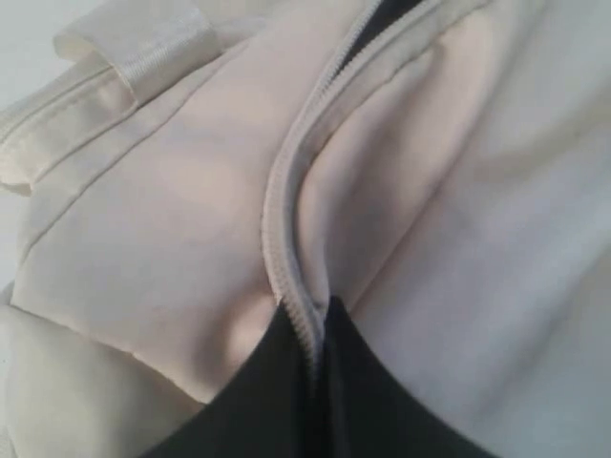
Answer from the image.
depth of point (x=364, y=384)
The depth is 7.9 centimetres.
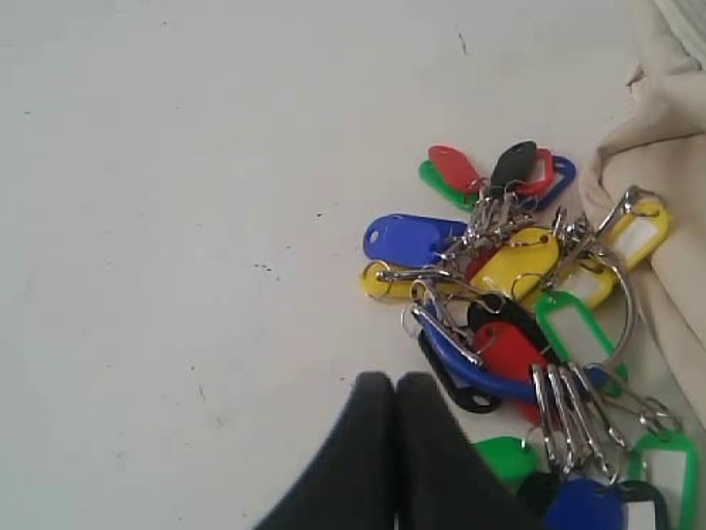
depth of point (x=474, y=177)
The depth is 34.4 centimetres.
